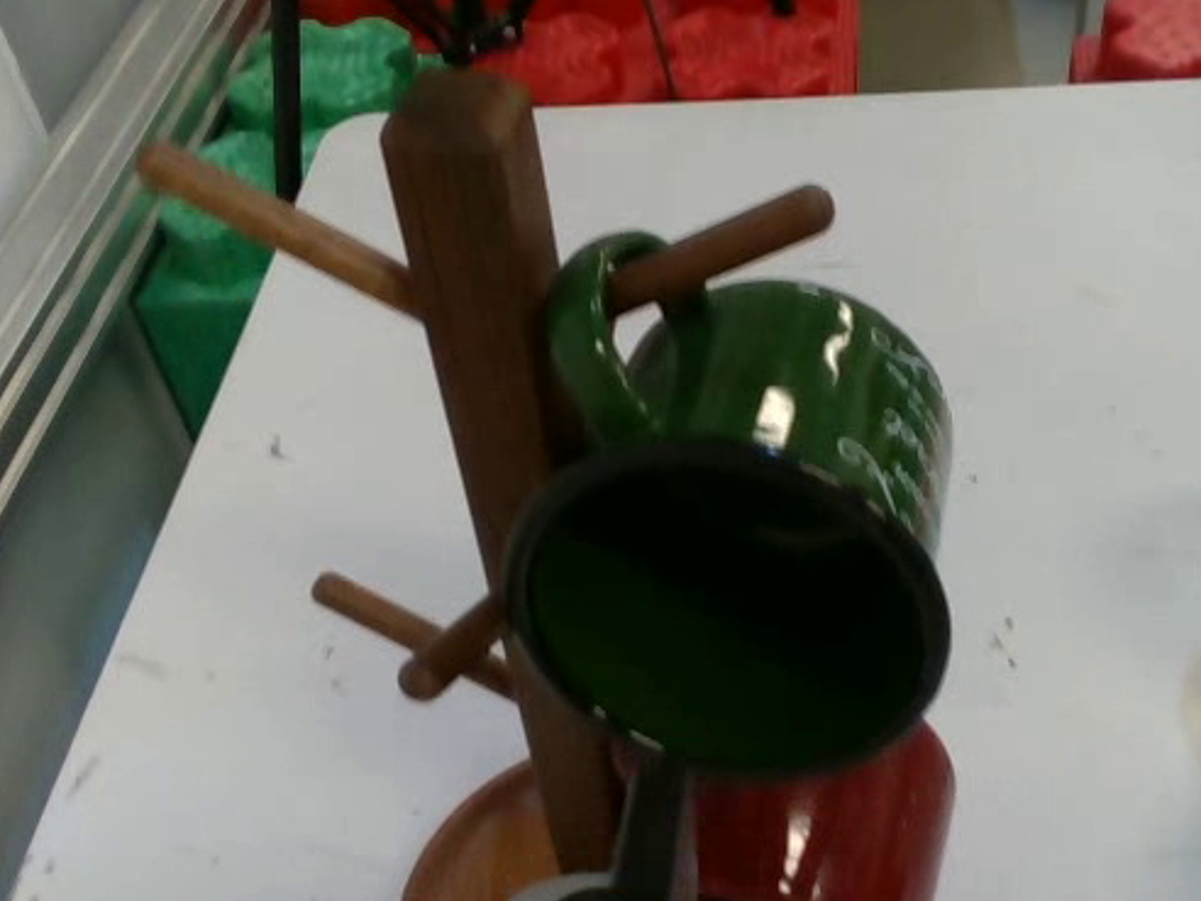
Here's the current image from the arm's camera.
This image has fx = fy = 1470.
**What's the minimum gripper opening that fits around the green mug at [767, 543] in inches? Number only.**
2.9

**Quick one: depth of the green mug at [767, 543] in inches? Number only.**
14.2

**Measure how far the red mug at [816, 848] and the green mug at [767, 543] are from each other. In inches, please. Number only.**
3.1

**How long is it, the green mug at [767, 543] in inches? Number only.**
4.1

